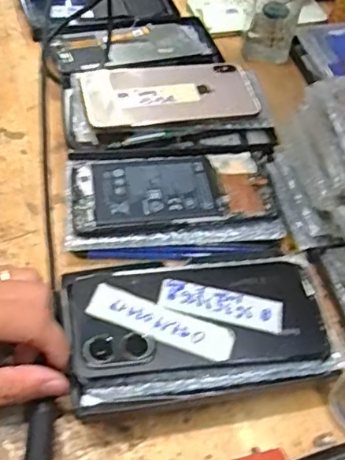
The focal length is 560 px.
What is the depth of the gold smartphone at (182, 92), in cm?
51.8
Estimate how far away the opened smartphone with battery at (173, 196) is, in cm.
46.3
